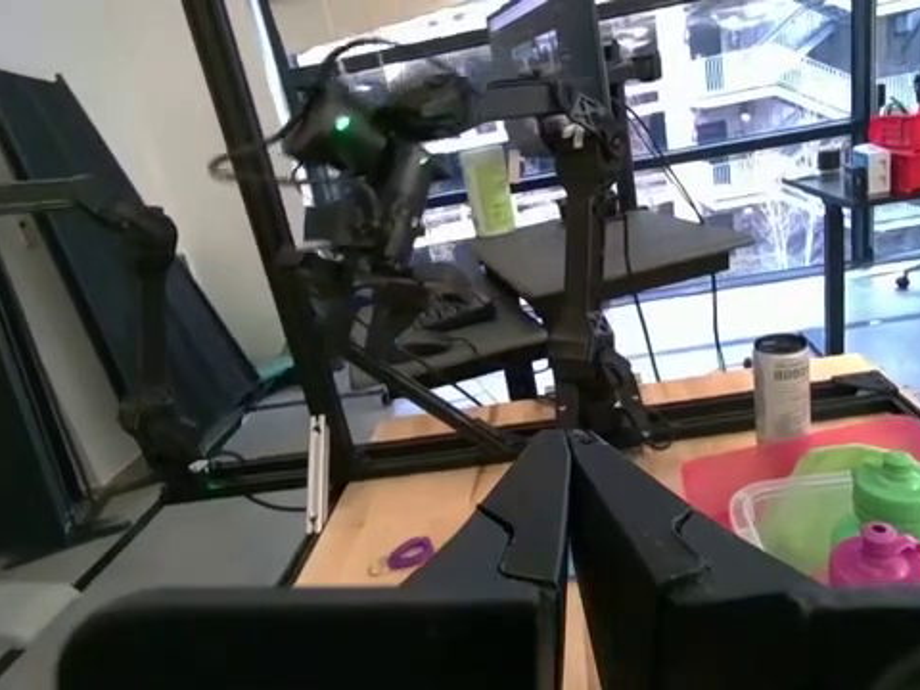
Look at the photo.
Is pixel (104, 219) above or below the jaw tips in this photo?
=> above
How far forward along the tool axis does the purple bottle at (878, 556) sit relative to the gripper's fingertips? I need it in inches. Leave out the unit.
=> 6.5
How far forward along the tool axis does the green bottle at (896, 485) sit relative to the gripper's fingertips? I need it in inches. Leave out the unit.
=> 8.9
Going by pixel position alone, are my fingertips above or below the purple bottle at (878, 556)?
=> above
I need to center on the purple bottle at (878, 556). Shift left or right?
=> right
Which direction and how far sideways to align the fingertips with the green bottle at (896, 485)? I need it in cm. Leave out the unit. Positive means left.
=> -22.1
